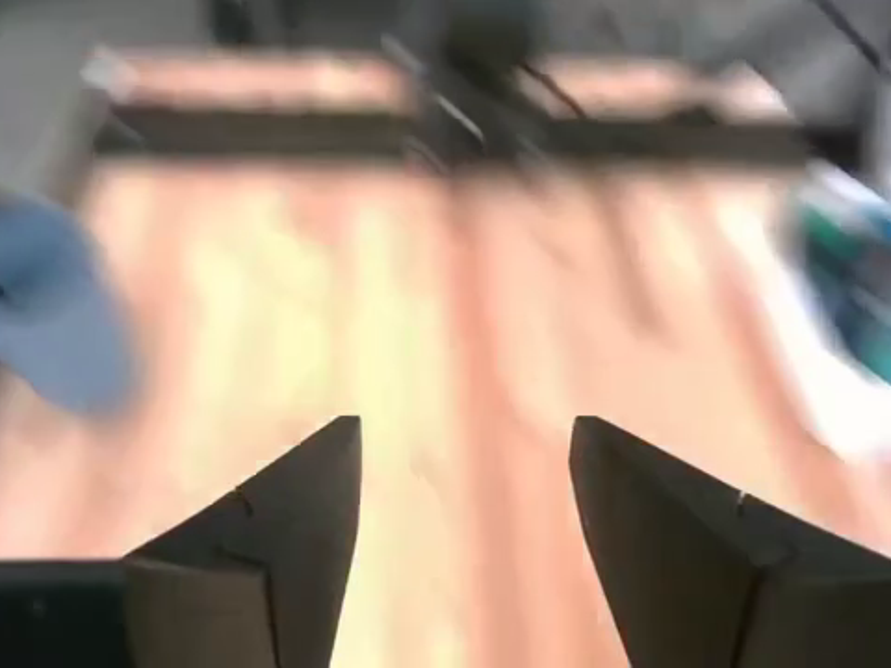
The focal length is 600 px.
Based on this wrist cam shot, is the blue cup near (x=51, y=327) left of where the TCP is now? yes
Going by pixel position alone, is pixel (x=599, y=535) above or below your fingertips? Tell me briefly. Pixel (x=599, y=535) appears below the fingertips in the photo.
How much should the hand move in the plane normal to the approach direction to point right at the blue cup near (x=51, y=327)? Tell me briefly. Move 20.5 centimeters to the left and 4.5 centimeters down.
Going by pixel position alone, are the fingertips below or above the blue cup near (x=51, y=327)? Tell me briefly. In the 2D image, the fingertips are below the blue cup near (x=51, y=327).
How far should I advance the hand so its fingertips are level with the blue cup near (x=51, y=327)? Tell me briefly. About 19.7 centimeters along the axis.
